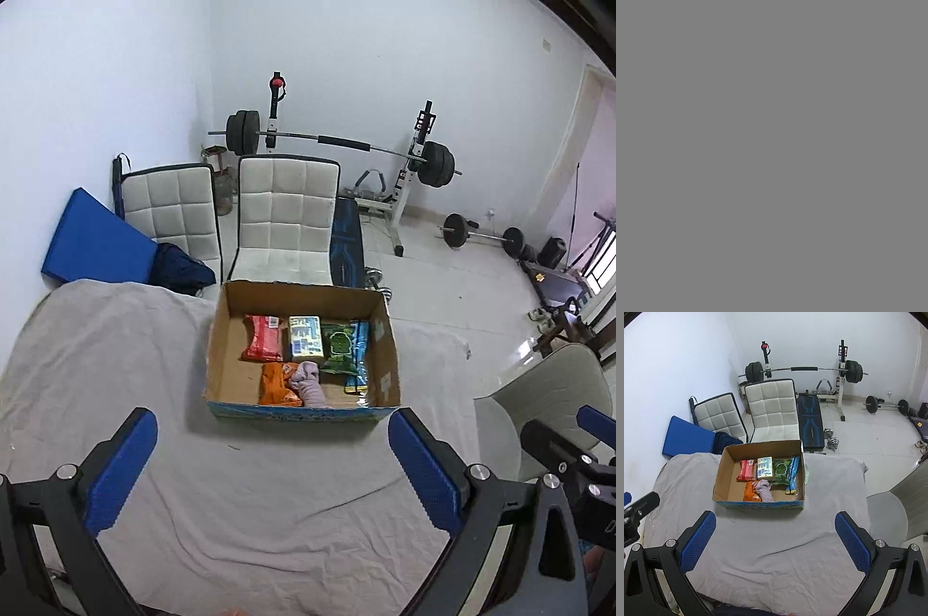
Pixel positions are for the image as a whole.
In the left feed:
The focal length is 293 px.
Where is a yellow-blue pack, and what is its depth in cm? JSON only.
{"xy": [305, 337], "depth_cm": 58.9}
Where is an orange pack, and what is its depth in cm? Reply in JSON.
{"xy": [276, 389], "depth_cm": 53.4}
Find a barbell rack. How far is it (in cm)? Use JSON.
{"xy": [364, 145], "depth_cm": 153.6}
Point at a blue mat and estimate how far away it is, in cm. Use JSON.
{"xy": [92, 239], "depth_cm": 78.8}
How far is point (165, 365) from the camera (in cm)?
59.3
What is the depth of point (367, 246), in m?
1.975
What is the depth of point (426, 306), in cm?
167.2
